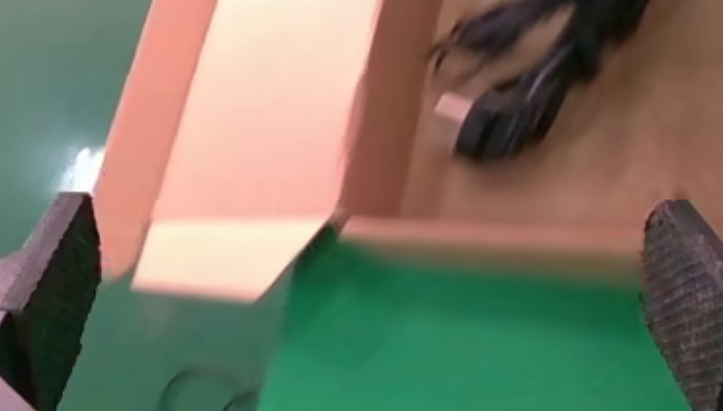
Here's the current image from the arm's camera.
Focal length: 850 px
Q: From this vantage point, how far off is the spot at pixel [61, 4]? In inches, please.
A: approx. 69.2 in
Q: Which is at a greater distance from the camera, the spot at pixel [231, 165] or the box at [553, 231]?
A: the spot at pixel [231, 165]
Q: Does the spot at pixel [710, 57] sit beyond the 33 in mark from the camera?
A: no
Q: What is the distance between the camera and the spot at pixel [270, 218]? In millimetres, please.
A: approx. 474 mm
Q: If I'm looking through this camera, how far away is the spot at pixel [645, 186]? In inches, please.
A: approx. 15.8 in
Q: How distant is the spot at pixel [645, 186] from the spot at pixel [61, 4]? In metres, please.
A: approx. 1.614 m
